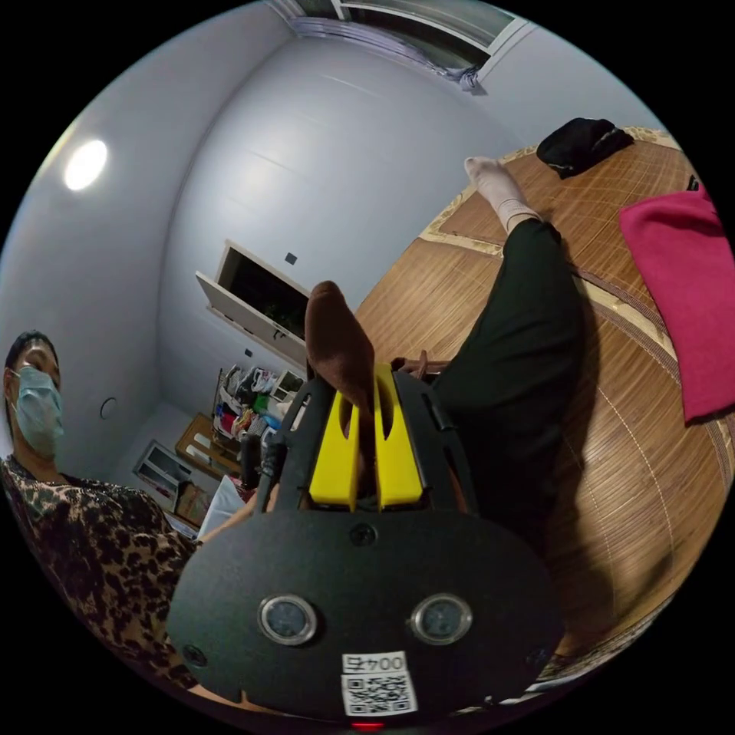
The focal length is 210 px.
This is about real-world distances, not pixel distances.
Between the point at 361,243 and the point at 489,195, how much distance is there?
218.3cm

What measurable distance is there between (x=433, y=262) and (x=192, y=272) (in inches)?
144.65

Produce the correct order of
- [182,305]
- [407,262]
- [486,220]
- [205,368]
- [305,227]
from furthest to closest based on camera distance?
[205,368]
[182,305]
[305,227]
[407,262]
[486,220]

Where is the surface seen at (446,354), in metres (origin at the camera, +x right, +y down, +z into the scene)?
(0.206, -0.037, 0.539)

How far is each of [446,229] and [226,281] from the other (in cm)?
333.8

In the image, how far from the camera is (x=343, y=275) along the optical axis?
257.5 centimetres

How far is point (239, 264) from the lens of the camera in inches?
106.26

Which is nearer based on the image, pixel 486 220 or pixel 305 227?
pixel 486 220

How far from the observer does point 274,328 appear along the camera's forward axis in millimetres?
2479

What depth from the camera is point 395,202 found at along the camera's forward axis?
6.386 feet

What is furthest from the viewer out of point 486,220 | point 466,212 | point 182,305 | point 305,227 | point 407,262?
point 182,305

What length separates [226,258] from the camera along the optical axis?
2.486 m

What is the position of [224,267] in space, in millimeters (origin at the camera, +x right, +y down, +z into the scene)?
(-2141, -1509, 2602)

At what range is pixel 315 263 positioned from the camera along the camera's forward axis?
2.504 metres

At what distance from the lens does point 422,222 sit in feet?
6.734

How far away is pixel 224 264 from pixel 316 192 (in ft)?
5.594

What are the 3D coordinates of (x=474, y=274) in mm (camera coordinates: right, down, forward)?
(348, -307, 613)

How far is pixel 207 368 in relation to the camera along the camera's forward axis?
3.857 metres

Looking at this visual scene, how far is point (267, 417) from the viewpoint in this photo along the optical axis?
10.730 feet

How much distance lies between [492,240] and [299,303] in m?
3.100

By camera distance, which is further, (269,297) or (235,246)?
(269,297)

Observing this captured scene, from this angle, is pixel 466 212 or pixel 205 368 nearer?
pixel 466 212

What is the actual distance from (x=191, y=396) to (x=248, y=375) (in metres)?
3.074
